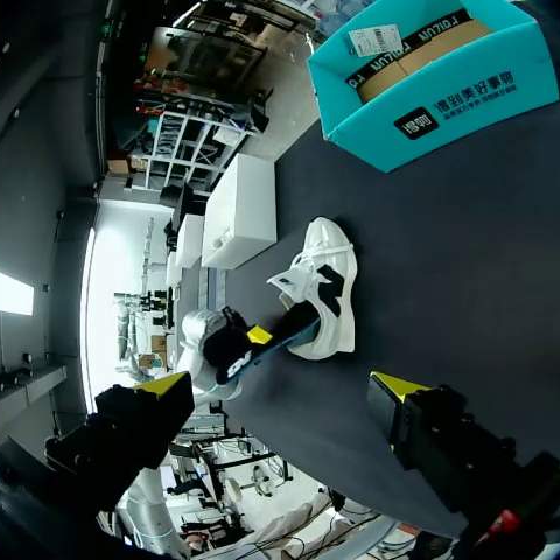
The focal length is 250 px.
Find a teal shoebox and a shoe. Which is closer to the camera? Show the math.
Teal shoebox: at (392, 128), depth ≈ 27.8 cm
Shoe: at (319, 279), depth ≈ 44.2 cm
Compare the depths: 27.8 < 44.2
Closer to the camera: teal shoebox
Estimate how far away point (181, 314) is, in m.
2.275
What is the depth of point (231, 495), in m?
1.979
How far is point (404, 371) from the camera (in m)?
0.350
